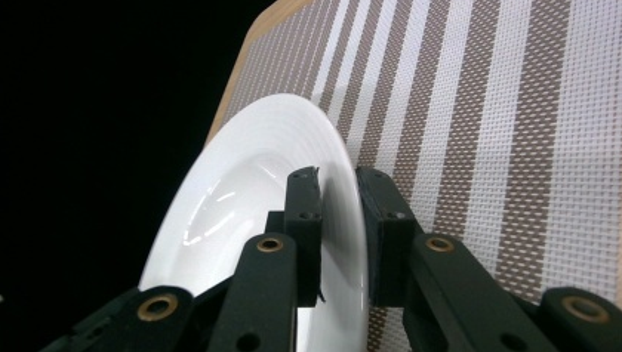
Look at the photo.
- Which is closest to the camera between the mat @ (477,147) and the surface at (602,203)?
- The surface at (602,203)
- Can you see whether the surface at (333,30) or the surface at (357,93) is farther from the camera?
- The surface at (333,30)
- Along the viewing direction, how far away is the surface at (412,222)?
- About 7.3 cm
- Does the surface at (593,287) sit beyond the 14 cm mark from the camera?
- Nope
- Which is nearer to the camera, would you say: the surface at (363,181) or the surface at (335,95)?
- The surface at (363,181)
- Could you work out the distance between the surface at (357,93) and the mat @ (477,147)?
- About 7.9 cm
